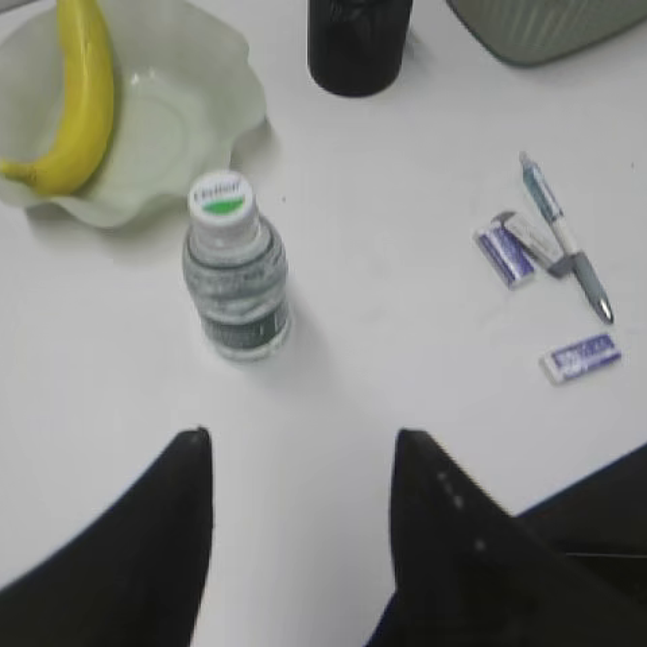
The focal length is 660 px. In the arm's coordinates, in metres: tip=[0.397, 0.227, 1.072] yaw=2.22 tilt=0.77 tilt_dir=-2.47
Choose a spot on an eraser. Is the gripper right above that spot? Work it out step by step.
Eraser: pixel (592, 353)
Where the gripper would land: (301, 555)
Error right in the image: about 0.191 m
Error up in the image: about 0.125 m
Image right, in the arm's axes = (cos(yaw), sin(yaw)) = (cos(2.22), sin(2.22)) = (-0.605, 0.797)
Image up, in the arm's axes = (-sin(yaw), cos(yaw)) = (-0.797, -0.605)
Move = error right * image right + error up * image up = 0.191 * (-0.605, 0.797) + 0.125 * (-0.797, -0.605) = (-0.215, 0.077) m
New position = tip + move = (0.397, 0.227) + (-0.215, 0.077) = (0.182, 0.304) m
Distance to move = sqrt((-0.215)^2 + 0.077^2) = 0.228 m
Lined up (within 0.02 m)? 0.228 >= 0.02, so no
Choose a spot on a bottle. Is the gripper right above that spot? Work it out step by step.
Bottle: pixel (236, 268)
Where the gripper would land: (301, 555)
Error right in the image: about -0.033 m
Error up in the image: about 0.132 m
Image right, in the arm's axes = (cos(yaw), sin(yaw)) = (cos(2.22), sin(2.22)) = (-0.605, 0.797)
Image up, in the arm's axes = (-sin(yaw), cos(yaw)) = (-0.797, -0.605)
Move = error right * image right + error up * image up = -0.033 * (-0.605, 0.797) + 0.132 * (-0.797, -0.605) = (-0.085, -0.106) m
New position = tip + move = (0.397, 0.227) + (-0.085, -0.106) = (0.312, 0.121) m
Distance to move = sqrt((-0.085)^2 + (-0.106)^2) = 0.136 m
Lined up (within 0.02 m)? 0.136 >= 0.02, so no
